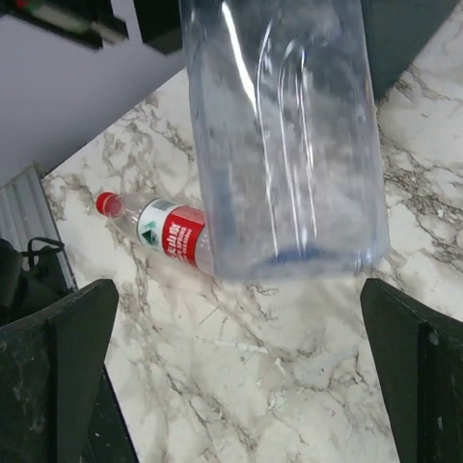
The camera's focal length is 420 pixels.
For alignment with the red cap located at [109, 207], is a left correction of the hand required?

yes

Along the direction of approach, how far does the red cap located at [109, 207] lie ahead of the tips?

29.0 cm

